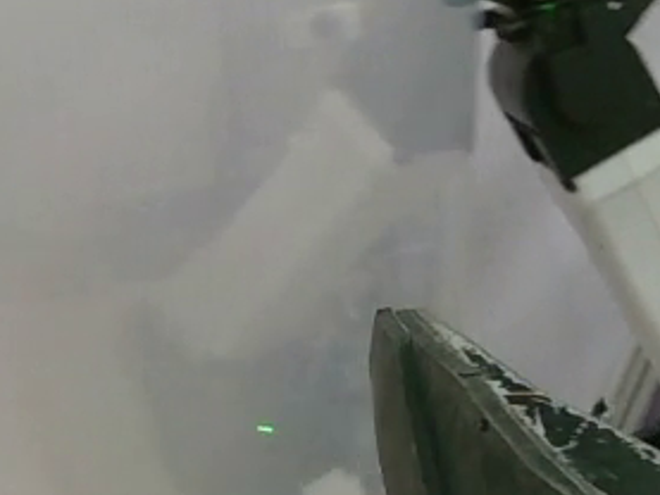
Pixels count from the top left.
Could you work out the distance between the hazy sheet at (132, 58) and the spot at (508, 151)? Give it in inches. 11.9
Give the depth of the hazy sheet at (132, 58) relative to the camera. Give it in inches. 28.4
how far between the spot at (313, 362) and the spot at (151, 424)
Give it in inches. 5.4
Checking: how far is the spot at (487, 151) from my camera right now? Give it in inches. 32.1
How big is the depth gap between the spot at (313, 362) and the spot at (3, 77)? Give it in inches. 4.8
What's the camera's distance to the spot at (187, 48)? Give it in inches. 28.7
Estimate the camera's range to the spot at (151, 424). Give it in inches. 32.1
